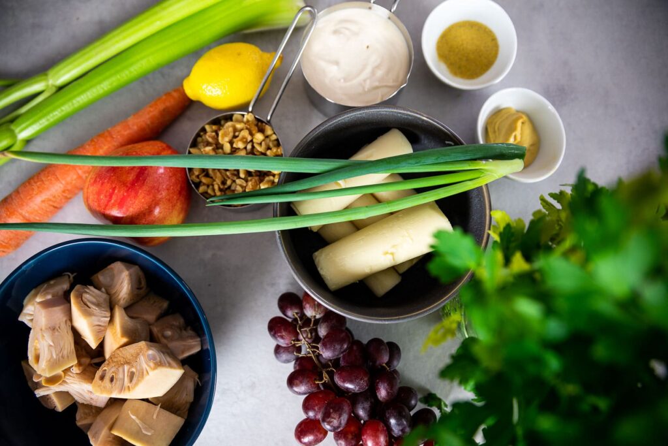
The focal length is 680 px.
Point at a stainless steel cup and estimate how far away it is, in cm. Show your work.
Location: (259, 92)
Edges: (203, 198), (312, 8)
Apparent span = sqrt((312 - 203)**2 + (198 - 8)**2) = 219 px
True span ~ 17.3 cm
Distance = focal length * true span / apparent span = 680 * 17.3 / 219 = 53.7 cm
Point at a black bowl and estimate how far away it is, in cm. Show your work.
Location: (412, 280)
Edges: (378, 106), (384, 322)
Apparent span = sqrt((384 - 378)**2 + (322 - 106)**2) = 216 px
True span ~ 16.0 cm
Distance = focal length * true span / apparent span = 680 * 16.0 / 216 = 50.4 cm
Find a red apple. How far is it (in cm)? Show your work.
Location: (139, 192)
Edges: (83, 192), (189, 192)
Apparent span = 189 - 83 = 106 px
True span ~ 8.1 cm
Distance = focal length * true span / apparent span = 680 * 8.1 / 106 = 52.0 cm
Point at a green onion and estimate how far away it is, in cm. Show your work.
Location: (407, 160)
Edges: (212, 200), (522, 146)
Apparent span = sqrt((522 - 212)**2 + (200 - 146)**2) = 315 px
True span ~ 21.1 cm
Distance = focal length * true span / apparent span = 680 * 21.1 / 315 = 45.5 cm
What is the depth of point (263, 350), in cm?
56.6
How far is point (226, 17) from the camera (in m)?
0.566
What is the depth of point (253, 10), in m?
0.566
